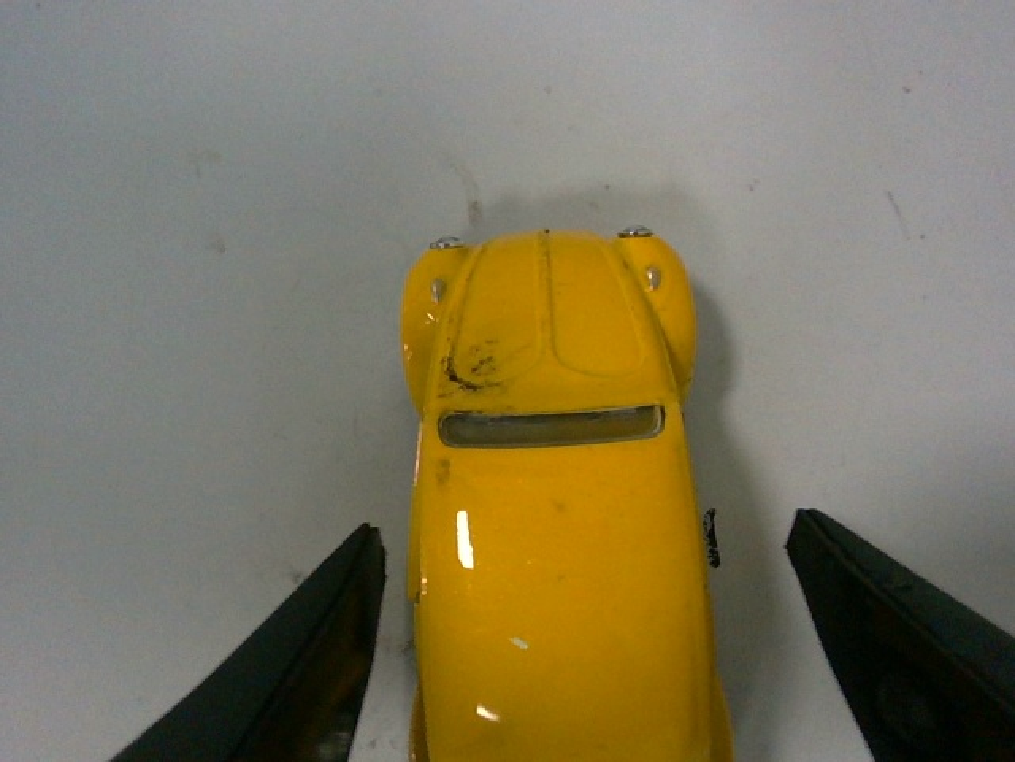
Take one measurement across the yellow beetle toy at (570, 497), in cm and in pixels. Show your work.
Physical size ≈ 3.8 cm
Edges: (412, 501), (695, 494)
Size in the image = √((695 - 412)² + (501 - 494)²) = 283 px
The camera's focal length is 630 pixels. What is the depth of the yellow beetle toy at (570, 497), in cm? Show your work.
Distance from the camera = focal length · physical size / size in the image = 630 · 3.8 / 283 = 8.5 cm
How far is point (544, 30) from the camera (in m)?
0.137
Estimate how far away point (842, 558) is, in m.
0.082
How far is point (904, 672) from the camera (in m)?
0.072
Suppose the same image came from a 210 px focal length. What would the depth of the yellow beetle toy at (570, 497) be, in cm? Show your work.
Distance from the camera = focal length · physical size / size in the image = 210 · 3.8 / 283 = 2.8 cm
